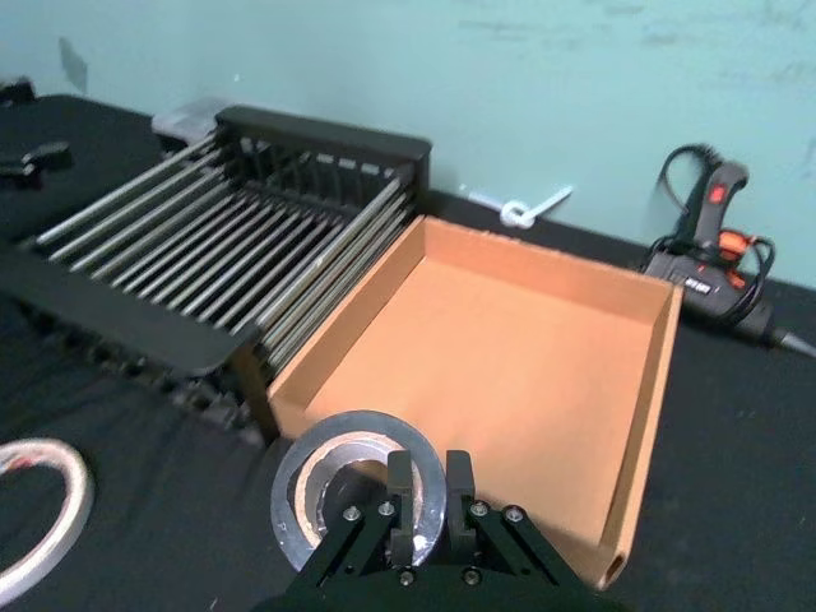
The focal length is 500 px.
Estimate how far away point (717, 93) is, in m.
0.339
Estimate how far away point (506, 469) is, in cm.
28.7
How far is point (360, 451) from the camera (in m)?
0.189
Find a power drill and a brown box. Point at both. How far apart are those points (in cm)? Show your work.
Power drill: at (701, 255), depth ≈ 34.5 cm
Brown box: at (523, 353), depth ≈ 35.0 cm
Difference in the image plane ≈ 14.1 cm
Depth difference = 35.0 - 34.5 = 0.5 cm
Total distance = √(difference in the image plane² + depth difference²) = √(14.1² + 0.5²) = 14.1 cm
